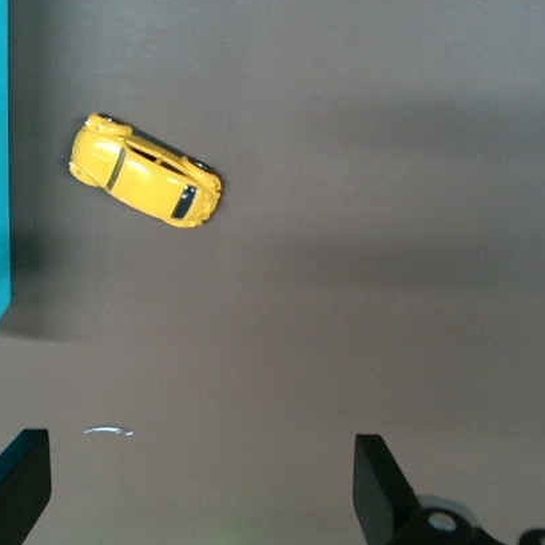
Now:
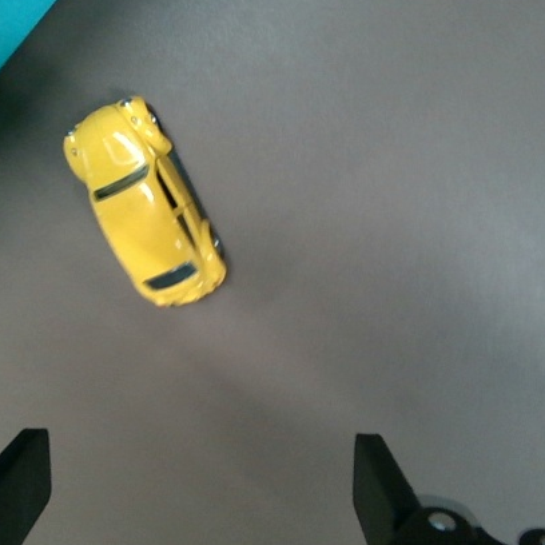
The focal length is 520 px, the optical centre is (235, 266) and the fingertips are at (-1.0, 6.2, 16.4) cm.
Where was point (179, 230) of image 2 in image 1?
[167, 171]
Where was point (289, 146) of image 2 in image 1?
[197, 73]
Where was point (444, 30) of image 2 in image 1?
out of view
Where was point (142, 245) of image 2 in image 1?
[153, 196]
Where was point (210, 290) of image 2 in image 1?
[218, 195]
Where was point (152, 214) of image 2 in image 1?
[145, 173]
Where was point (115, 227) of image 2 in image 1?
[132, 197]
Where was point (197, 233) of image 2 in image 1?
[181, 166]
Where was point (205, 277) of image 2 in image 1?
[205, 189]
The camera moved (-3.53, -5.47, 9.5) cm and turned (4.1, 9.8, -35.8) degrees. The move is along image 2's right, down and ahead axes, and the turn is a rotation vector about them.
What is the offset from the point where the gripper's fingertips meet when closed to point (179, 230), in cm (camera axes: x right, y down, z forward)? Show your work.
Match in image 1: (167, 171)
Lens distortion: small
Corrected for the turn = (167, 171) rotated by (-4.1, -9.8, 35.8) degrees = (140, 156)
Disparity in y = 156 - 230 = -74 px
Pixels from centre = 156 - 266 = -110 px
Depth = (focal length × move down - pixels from centre × move ahead) / disparity = (520 × (-5.47) - (-110) × 9.5) / (-74) = (-2844.4 - (-1045)) / (-74) = -1799.4 / (-74) = 24.3 cm
Right of the camera = (x - centre x) × depth / focal length = (179 - 235) × 24.3 / 520 = -2.6 cm
Down from the camera = (y - centre y) × depth / focal length = (230 - 266) × 24.3 / 520 = -1.7 cm
Offset = (right, down, depth) - fingertips = (-2.6, -1.7, 24.3) - (-1.0, 6.2, 16.4) = (-1.6, -7.9, 7.9) cm
Between the fingers? no
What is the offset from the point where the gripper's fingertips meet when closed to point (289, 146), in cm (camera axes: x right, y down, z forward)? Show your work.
Match in image 1: (197, 73)
Lens distortion: small
Corrected for the turn = (197, 73) rotated by (-4.1, -9.8, 35.8) degrees = (222, 98)
Disparity in x = 222 - 289 = -67 px
Pixels from centre = 222 - 235 = -13 px
Depth = (focal length × move right - pixels from centre × move ahead) / disparity = (520 × (-3.53) - (-13) × 9.5) / (-67) = (-1835.6 - (-123.5)) / (-67) = -1712.1 / (-67) = 25.6 cm
Right of the camera = (x - centre x) × depth / focal length = (289 - 235) × 25.6 / 520 = 2.7 cm
Down from the camera = (y - centre y) × depth / focal length = (146 - 266) × 25.6 / 520 = -5.9 cm
Offset = (right, down, depth) - fingertips = (2.7, -5.9, 25.6) - (-1.0, 6.2, 16.4) = (3.7, -12.1, 9.2) cm
Between the fingers? no
